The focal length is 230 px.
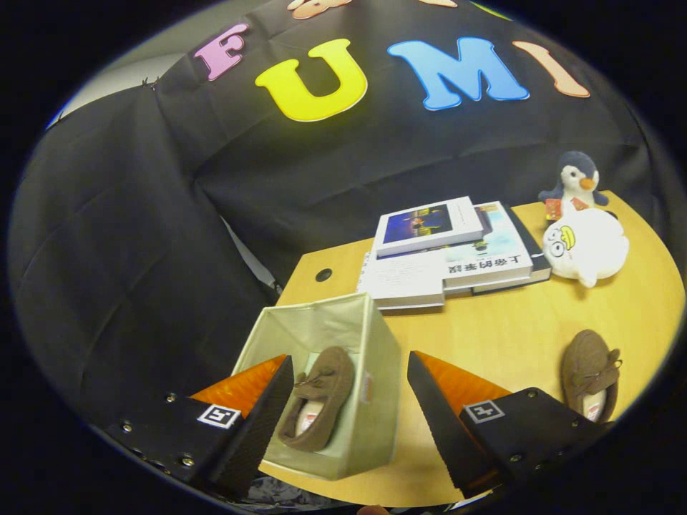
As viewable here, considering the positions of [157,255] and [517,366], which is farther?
[157,255]

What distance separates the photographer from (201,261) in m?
0.776

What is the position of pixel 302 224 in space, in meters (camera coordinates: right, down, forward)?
(-0.152, -0.138, 0.850)

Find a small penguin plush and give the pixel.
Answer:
(573, 182)

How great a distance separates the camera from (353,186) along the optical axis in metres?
0.720

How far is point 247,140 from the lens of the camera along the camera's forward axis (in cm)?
66.5

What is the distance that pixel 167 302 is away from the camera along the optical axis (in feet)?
2.079

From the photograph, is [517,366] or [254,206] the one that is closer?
[517,366]

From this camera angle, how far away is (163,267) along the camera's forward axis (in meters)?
0.645

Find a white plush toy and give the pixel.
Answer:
(585, 247)

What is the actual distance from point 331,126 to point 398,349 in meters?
0.687

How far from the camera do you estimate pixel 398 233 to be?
20.07 inches

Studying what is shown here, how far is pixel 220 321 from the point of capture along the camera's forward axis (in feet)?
2.589

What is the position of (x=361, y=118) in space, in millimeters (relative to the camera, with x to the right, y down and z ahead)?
(47, -468, 572)

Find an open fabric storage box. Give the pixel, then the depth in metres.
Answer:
(380, 407), 0.219 metres

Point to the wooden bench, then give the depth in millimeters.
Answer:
(502, 335), 298 millimeters

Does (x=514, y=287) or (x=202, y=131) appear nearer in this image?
(x=514, y=287)

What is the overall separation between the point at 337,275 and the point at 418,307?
312 millimetres

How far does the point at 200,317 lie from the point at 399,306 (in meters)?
0.722

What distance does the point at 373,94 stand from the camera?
0.510 metres

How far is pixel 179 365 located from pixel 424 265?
85.2 centimetres
